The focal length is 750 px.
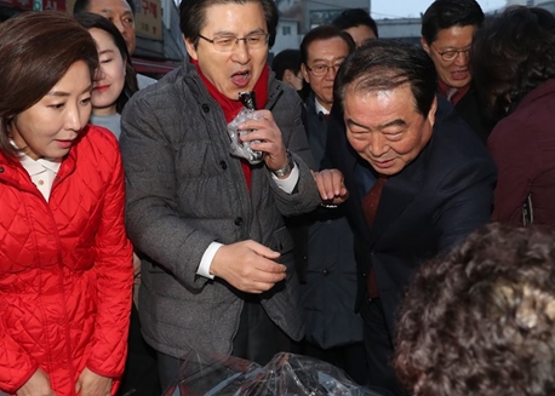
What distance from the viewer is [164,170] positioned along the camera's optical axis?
8.62 ft

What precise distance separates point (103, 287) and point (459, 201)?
4.25 feet

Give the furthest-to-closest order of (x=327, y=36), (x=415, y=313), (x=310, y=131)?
1. (x=327, y=36)
2. (x=310, y=131)
3. (x=415, y=313)

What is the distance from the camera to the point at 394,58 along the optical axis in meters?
2.51

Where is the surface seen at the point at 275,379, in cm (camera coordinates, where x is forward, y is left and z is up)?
(187, 0, -46)

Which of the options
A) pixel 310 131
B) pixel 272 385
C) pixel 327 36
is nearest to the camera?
pixel 272 385

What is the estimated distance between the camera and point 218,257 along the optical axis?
2417 mm

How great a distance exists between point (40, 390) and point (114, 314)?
14.2 inches

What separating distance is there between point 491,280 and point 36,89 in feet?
5.43

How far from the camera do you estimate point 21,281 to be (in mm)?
2507

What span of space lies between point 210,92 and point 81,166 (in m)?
0.53

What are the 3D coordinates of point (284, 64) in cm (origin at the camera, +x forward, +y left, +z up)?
(614, -5, 108)

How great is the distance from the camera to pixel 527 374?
1068 millimetres

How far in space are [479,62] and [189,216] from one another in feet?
4.99

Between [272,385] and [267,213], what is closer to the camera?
[272,385]

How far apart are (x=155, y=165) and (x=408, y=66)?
0.93m

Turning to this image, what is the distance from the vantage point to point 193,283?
2494 millimetres

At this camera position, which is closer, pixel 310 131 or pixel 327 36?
pixel 310 131

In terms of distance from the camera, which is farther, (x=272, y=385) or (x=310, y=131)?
(x=310, y=131)

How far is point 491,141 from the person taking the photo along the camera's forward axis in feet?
10.2

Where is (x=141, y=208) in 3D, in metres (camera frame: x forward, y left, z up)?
(2.63, 0.48, -0.04)

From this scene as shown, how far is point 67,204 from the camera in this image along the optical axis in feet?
8.27

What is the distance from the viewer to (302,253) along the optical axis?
3.17 meters
